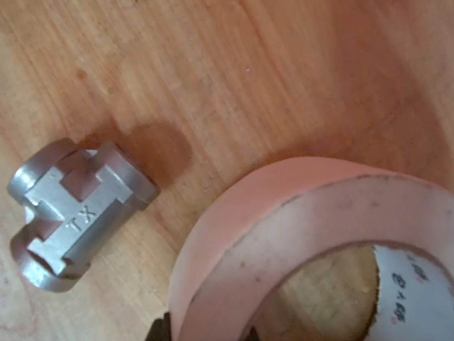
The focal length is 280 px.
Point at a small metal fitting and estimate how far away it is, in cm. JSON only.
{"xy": [77, 190], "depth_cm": 9.1}
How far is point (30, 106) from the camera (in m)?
0.108
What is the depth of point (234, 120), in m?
0.120
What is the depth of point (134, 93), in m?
0.114
